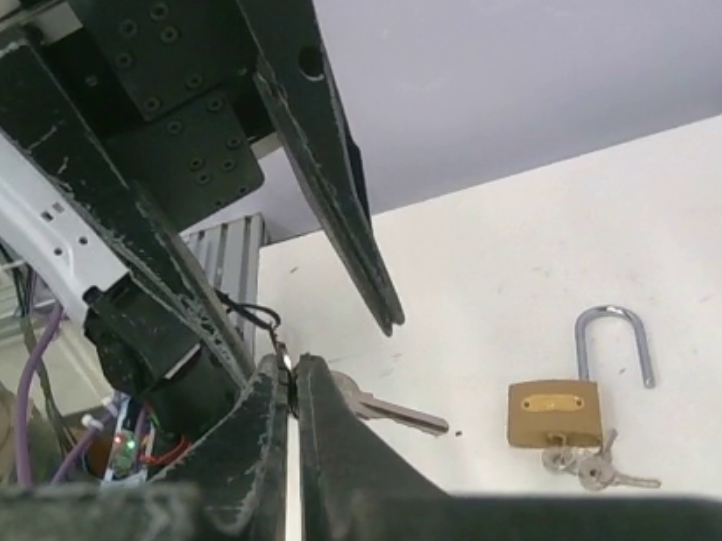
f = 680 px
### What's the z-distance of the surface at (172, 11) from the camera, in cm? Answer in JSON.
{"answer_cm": 18.3}

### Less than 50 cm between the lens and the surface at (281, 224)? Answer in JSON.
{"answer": false}

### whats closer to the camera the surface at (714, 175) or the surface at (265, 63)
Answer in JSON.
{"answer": "surface at (265, 63)"}

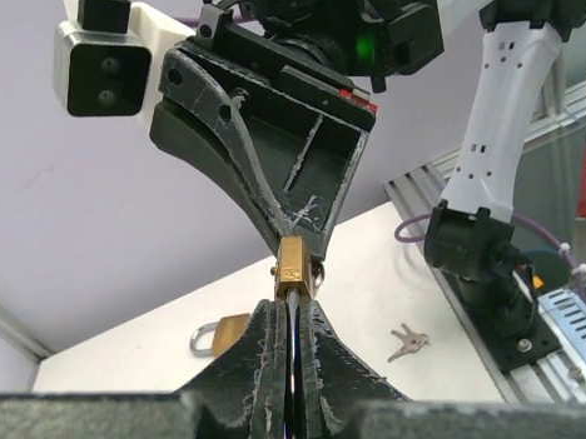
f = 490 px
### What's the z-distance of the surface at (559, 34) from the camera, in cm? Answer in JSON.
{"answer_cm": 48.3}

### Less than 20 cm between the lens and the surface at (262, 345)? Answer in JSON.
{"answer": true}

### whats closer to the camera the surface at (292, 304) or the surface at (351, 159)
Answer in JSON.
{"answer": "surface at (292, 304)"}

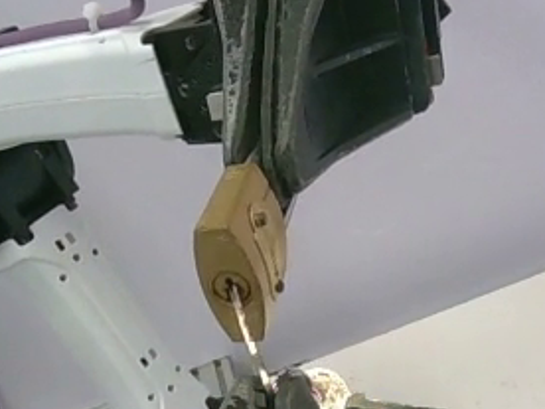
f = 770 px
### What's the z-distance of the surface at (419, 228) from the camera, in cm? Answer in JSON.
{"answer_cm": 93.0}

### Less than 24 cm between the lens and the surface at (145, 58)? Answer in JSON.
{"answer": false}

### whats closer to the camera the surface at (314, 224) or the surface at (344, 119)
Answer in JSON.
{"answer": "surface at (344, 119)"}

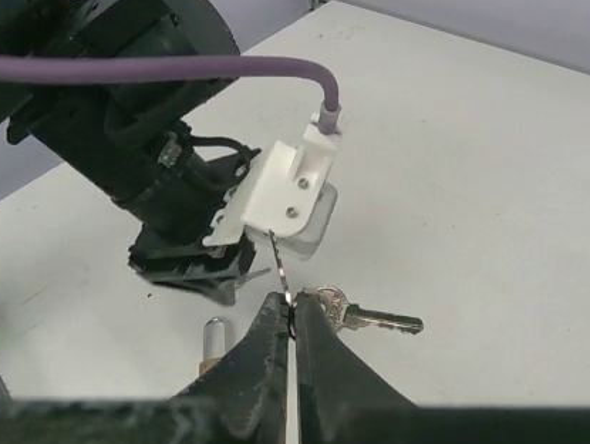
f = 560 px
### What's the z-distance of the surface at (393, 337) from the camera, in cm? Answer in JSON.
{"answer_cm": 46.3}

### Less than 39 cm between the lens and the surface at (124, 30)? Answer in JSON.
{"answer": true}

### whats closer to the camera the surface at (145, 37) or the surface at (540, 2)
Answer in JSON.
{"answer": "surface at (145, 37)"}

